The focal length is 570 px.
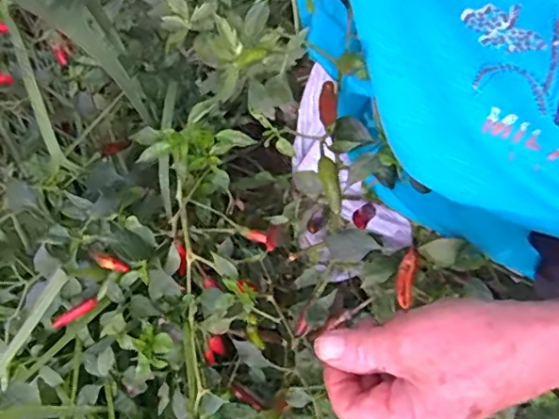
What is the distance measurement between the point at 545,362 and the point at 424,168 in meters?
0.106

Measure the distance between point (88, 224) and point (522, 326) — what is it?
0.341 m

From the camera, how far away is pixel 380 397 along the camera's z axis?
0.260 m

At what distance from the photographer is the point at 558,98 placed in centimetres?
24.3

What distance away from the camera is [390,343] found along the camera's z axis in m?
0.259

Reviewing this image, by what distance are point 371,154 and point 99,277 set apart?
0.903 feet

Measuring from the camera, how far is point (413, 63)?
10.43 inches

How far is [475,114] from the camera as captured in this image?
0.891 feet

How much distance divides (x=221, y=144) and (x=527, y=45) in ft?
1.054

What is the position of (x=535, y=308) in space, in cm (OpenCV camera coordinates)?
(10.3, 4.1, 25.0)

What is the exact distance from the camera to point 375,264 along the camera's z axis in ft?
1.399

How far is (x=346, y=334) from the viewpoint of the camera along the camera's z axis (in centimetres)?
28.2

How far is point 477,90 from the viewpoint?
0.262 metres

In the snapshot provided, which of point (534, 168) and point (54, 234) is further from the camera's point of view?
point (54, 234)

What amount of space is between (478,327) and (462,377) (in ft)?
0.072

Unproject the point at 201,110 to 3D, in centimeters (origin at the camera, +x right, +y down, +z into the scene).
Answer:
(-6.9, -8.5, 48.6)

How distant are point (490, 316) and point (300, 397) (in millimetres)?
224

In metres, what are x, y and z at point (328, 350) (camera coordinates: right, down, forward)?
(0.022, 0.069, 0.281)

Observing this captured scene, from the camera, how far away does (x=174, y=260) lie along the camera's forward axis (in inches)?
20.25
